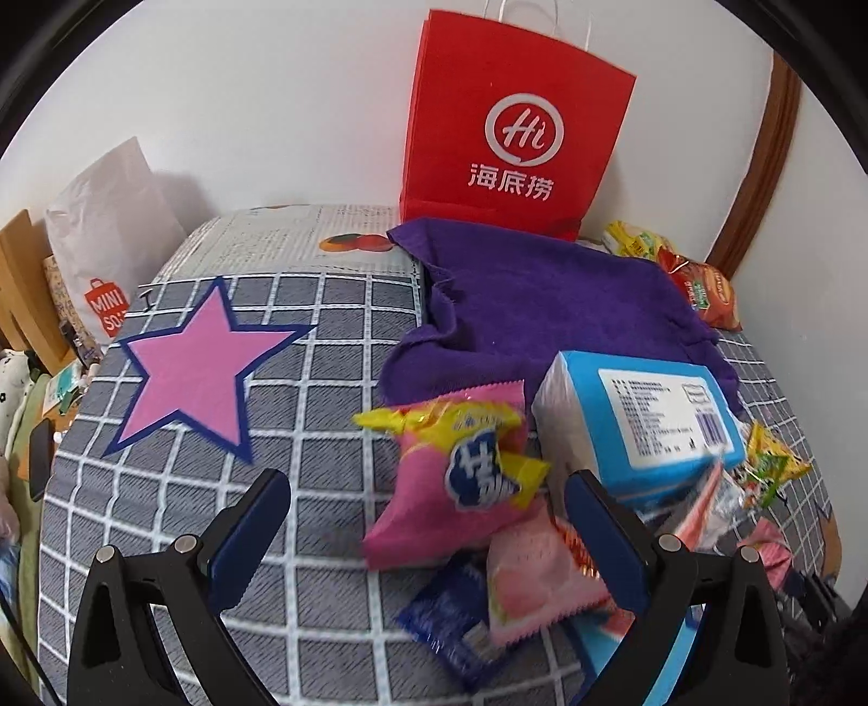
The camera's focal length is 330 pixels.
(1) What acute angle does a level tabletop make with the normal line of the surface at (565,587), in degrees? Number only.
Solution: 60
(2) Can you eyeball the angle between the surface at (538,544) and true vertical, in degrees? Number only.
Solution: 75
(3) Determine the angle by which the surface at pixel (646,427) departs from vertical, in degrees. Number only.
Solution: 86
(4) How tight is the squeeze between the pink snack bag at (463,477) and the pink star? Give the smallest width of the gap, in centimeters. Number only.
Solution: 6.6
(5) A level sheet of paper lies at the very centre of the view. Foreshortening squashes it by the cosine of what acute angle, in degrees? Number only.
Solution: 45
